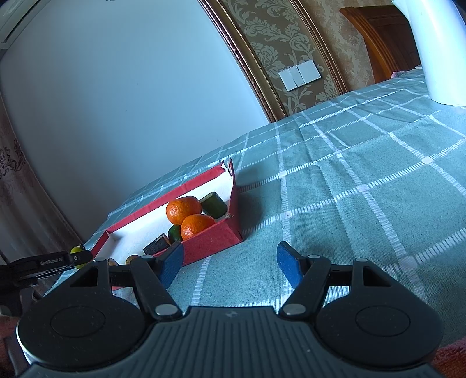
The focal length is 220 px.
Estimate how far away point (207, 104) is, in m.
0.864
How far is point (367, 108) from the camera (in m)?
0.367
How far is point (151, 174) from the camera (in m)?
0.965
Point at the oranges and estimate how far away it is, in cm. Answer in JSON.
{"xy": [183, 210], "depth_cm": 25.8}
